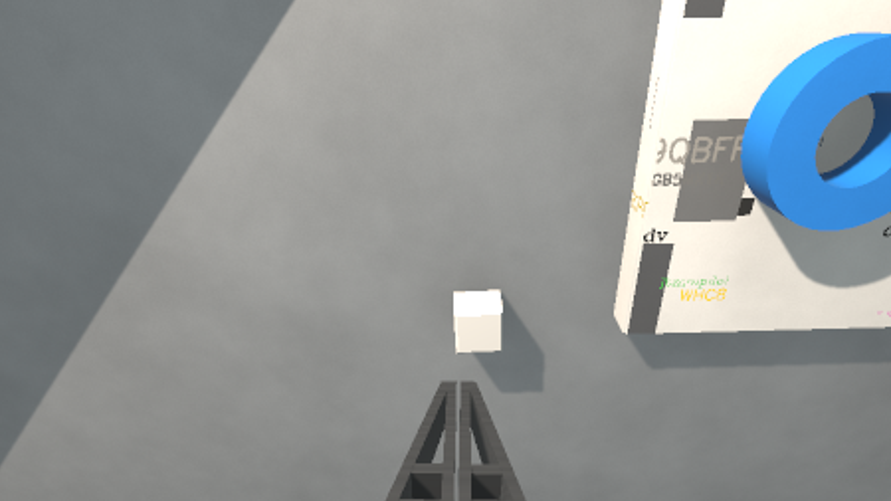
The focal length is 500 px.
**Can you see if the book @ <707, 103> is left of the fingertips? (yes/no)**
No

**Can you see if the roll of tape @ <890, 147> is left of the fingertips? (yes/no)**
No

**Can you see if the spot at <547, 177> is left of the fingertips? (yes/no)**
No

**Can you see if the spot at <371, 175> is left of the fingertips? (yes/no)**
Yes

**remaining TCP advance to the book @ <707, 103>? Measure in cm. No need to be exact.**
11 centimetres

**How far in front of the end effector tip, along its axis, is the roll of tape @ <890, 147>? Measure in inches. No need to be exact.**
4 inches

